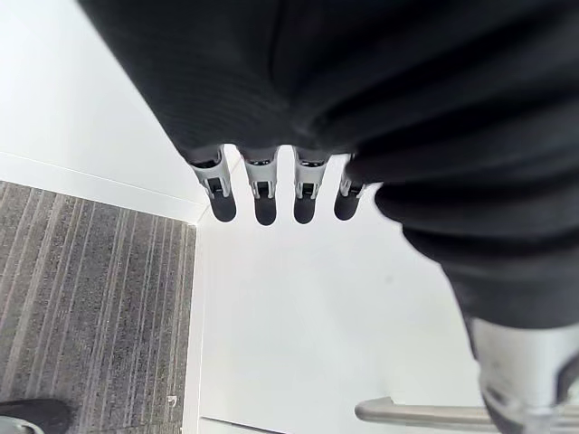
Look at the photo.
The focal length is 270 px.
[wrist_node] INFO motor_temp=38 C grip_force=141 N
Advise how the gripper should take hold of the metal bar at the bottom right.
Curl the fingers around the bar and grip it firmly before pulling or pushing gently.

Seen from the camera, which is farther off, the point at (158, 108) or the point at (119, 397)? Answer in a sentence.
The point at (119, 397), it's more distant.

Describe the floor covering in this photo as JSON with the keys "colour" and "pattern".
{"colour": "grey", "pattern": "striped"}

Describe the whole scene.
A black robotic hand with grey, dark-tipped fingers reaches in from the top and right of the view. Behind it are plain white surfaces, with a metal bar at the bottom right. A patterned floor is visible at the lower left, with a dark object at its edge.

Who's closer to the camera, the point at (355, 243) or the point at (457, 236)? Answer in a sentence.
The closer one is the point at (457, 236).

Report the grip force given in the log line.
141 N

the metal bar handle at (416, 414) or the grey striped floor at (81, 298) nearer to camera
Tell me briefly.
The metal bar handle.

